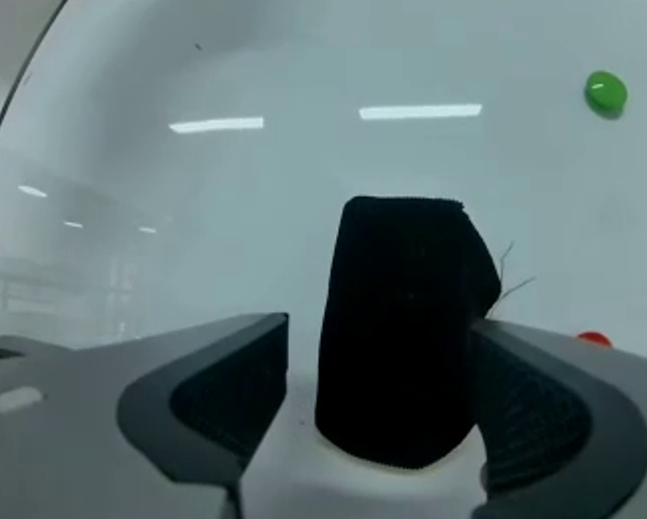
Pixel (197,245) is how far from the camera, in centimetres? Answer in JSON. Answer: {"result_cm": 19.1}
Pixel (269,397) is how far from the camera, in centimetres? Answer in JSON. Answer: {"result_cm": 8.9}
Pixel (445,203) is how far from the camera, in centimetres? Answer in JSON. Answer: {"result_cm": 15.2}
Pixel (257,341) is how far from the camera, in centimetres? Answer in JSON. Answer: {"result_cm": 8.0}
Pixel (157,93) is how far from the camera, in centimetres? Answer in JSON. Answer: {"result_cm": 22.1}
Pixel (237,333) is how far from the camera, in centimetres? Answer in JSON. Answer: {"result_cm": 8.0}
